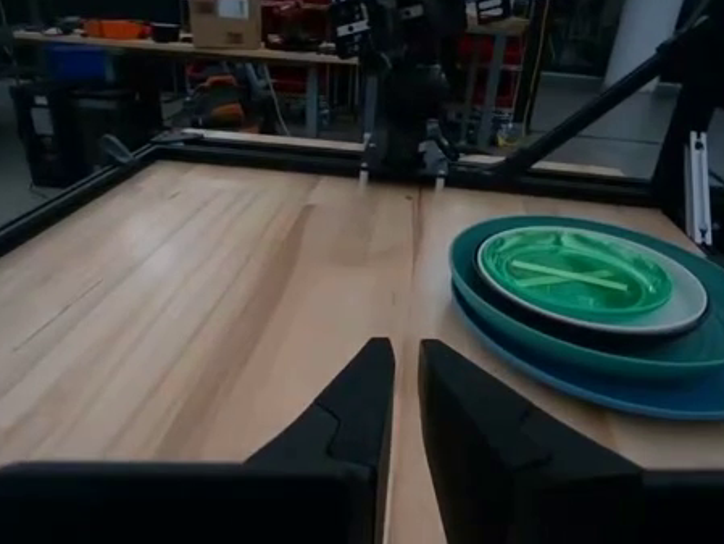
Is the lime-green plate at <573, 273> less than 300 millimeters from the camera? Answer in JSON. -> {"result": false}
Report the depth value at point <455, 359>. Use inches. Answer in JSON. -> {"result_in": 3.7}
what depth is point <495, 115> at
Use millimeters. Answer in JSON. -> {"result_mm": 2800}
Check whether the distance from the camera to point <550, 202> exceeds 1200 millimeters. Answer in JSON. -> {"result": false}
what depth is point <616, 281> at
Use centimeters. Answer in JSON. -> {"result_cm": 45.2}
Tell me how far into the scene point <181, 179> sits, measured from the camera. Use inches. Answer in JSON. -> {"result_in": 28.8}
